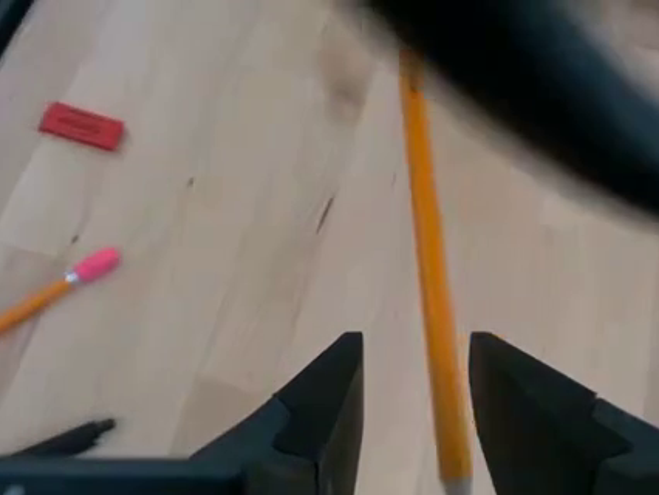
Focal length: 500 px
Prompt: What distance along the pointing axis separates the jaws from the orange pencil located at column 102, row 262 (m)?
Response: 0.181 m ahead.

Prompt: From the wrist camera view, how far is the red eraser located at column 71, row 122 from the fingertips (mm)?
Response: 304 mm from the fingertips.

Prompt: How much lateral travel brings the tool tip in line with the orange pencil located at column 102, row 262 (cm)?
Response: About 16.2 cm left, I think.

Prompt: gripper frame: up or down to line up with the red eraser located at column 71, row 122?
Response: Go up.

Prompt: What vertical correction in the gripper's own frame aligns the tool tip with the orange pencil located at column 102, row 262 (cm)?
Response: Move 3.9 cm down.

